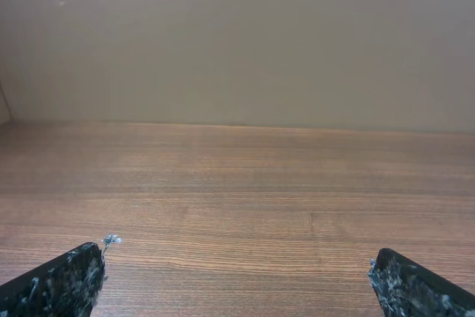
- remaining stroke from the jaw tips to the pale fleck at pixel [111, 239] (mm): 183
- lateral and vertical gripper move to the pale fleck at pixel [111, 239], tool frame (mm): left: 152; down: 156
